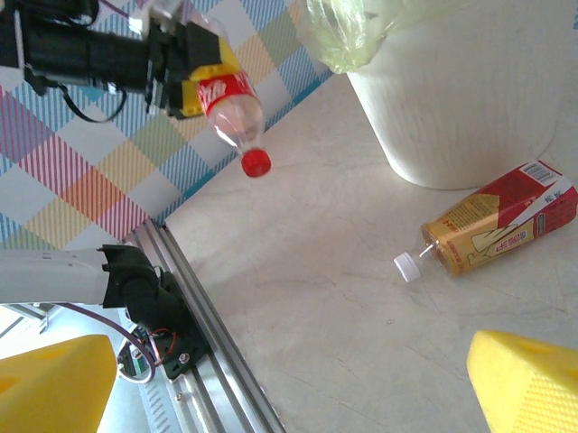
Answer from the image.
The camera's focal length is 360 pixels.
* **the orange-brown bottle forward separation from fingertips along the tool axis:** 24.0 cm
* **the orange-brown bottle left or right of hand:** Right
